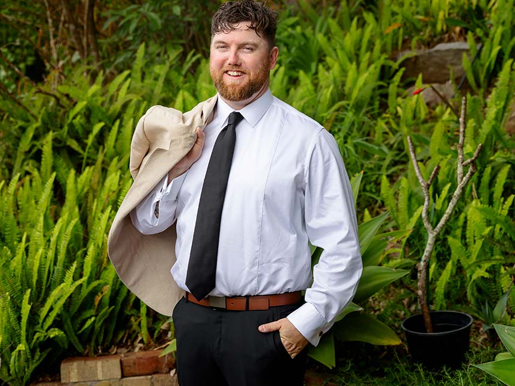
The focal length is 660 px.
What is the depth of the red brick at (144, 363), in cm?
336.1
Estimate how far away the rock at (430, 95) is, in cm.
547.3
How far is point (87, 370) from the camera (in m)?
3.340
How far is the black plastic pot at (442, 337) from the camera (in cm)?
296.5
